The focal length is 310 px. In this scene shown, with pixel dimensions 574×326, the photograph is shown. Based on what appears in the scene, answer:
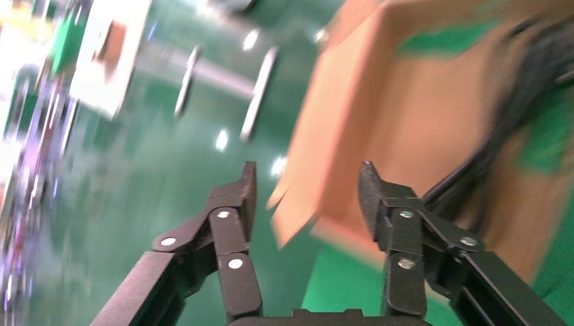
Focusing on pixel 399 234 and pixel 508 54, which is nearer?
pixel 399 234

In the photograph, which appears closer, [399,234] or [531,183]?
[399,234]

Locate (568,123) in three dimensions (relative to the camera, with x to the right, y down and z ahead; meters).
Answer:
(0.200, -0.028, 0.231)

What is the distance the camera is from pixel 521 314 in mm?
78

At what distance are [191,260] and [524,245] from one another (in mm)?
256

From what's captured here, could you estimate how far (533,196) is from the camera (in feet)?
0.796

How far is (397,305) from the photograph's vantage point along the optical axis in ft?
0.259

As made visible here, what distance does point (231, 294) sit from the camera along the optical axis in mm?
82

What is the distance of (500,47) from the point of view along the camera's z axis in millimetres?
263

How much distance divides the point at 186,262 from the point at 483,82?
279 mm

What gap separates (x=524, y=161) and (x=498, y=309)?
0.683ft

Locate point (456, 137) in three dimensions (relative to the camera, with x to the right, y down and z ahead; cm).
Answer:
(15.1, -2.3, 28.2)

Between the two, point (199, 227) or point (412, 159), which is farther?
point (412, 159)

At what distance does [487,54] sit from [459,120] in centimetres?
5.7

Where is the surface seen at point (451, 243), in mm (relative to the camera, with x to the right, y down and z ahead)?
(54, 26, 105)

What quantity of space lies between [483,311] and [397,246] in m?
0.028

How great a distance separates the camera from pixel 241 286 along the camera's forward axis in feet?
0.275

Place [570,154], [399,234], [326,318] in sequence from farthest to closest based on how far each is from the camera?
[570,154]
[399,234]
[326,318]

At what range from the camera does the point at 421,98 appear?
30.5cm

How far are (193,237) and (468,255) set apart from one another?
8.8cm

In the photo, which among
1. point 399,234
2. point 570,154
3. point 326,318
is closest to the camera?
point 326,318

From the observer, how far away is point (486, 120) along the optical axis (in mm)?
266

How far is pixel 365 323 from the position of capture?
0.236 ft
